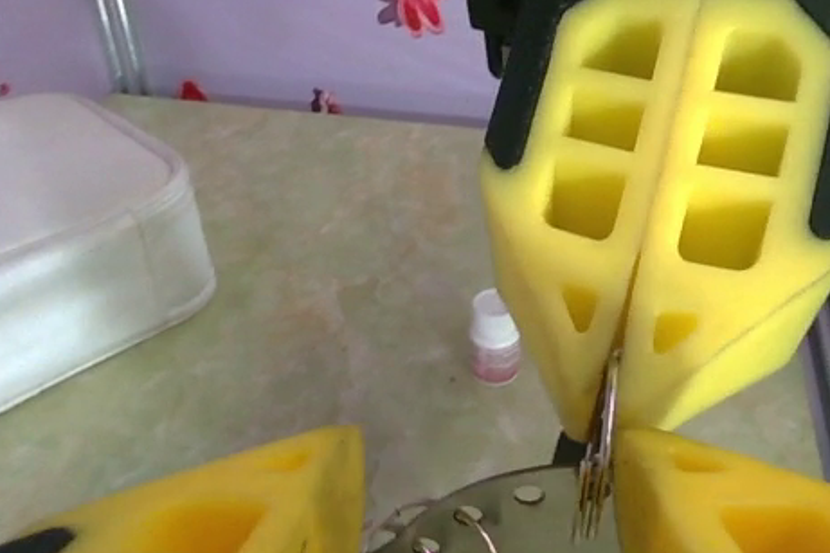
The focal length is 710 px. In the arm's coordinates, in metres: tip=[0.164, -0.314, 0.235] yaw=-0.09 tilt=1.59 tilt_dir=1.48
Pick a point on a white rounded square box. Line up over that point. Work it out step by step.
White rounded square box: pixel (13, 251)
Spot straight below the gripper: below the picture
Error right in the picture ≈ -0.254 m
Error up in the picture ≈ 0.238 m
Picture right, in the arm's axes = (cos(yaw), sin(yaw)) = (cos(-0.09), sin(-0.09)) = (0.996, -0.090)
Picture up, in the arm's axes = (-sin(yaw), cos(yaw)) = (0.090, 0.996)
Move = error right * picture right + error up * picture up = -0.254 * (0.996, -0.090) + 0.238 * (0.090, 0.996) = (-0.232, 0.260) m
Goal = tip + move = (0.164, -0.314) + (-0.232, 0.260) = (-0.068, -0.054) m
Length of the move = sqrt((-0.232)^2 + 0.260^2) = 0.348 m
Lined up already (within 0.02 m)? 0.348 >= 0.02, so no
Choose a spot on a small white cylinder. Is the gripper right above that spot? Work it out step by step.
Small white cylinder: pixel (494, 339)
Spot straight below the gripper: below the picture
Error right in the picture ≈ -0.002 m
Error up in the picture ≈ 0.234 m
Picture right, in the arm's axes = (cos(yaw), sin(yaw)) = (cos(-0.09), sin(-0.09)) = (0.996, -0.090)
Picture up, in the arm's axes = (-sin(yaw), cos(yaw)) = (0.090, 0.996)
Move = error right * picture right + error up * picture up = -0.002 * (0.996, -0.090) + 0.234 * (0.090, 0.996) = (0.019, 0.233) m
Goal = tip + move = (0.164, -0.314) + (0.019, 0.233) = (0.183, -0.081) m
Length of the move = sqrt(0.019^2 + 0.233^2) = 0.234 m
Lined up (within 0.02 m)? 0.234 >= 0.02, so no
